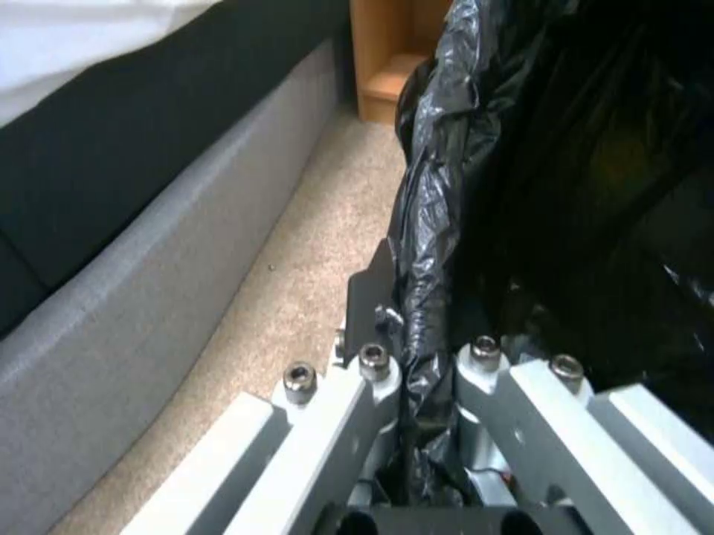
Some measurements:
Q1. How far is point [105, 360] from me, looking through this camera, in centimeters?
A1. 40.4 cm.

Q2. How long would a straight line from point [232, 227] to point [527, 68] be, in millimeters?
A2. 504 mm.

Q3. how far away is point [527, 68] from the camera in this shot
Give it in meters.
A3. 0.124 m.

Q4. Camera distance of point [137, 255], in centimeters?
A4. 41.4 cm.

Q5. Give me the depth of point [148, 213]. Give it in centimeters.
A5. 44.0 cm.

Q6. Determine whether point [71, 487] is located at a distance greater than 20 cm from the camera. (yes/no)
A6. Yes.

